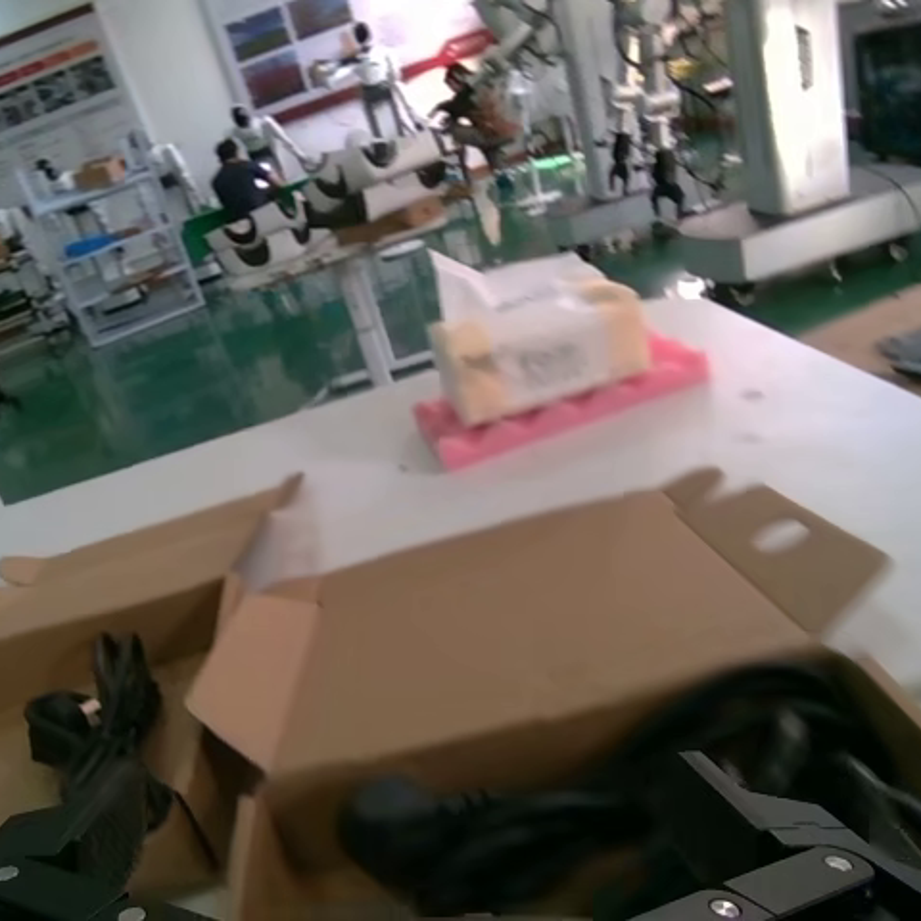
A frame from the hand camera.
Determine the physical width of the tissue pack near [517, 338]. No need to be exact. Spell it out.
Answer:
Seventeen centimetres
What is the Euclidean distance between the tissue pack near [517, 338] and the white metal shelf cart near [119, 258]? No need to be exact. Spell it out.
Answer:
Five hundred seventy centimetres
